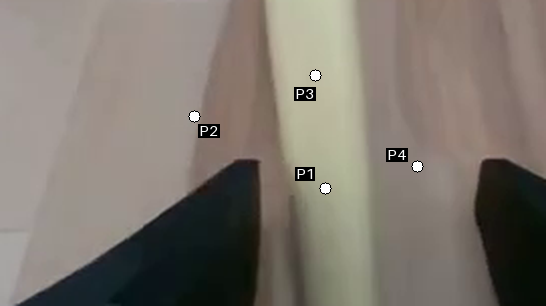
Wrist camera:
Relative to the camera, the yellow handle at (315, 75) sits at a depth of 108 mm.
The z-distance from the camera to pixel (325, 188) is 99 mm.
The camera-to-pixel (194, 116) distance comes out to 131 mm.
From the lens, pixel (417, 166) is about 117 mm away.
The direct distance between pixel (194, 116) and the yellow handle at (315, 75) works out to 32 mm.
